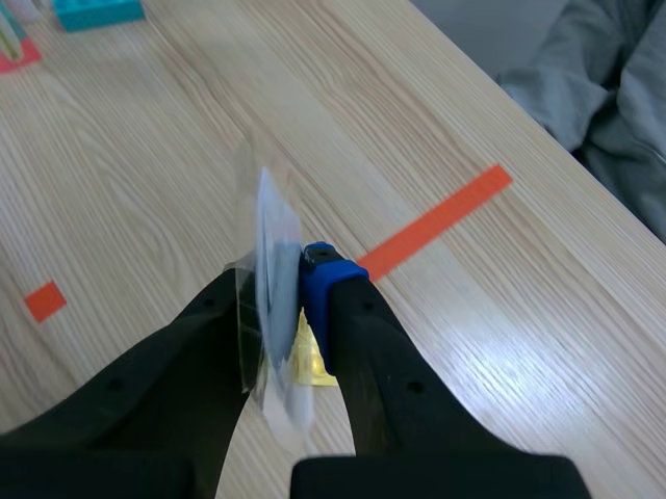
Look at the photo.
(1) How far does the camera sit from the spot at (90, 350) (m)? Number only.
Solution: 0.245
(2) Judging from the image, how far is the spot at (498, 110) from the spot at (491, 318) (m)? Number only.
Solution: 0.191
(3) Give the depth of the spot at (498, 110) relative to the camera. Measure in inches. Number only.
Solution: 14.2
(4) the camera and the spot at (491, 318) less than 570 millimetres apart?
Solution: yes
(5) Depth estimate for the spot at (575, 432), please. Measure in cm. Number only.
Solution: 26.3
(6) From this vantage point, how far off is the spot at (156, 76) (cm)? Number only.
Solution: 32.7
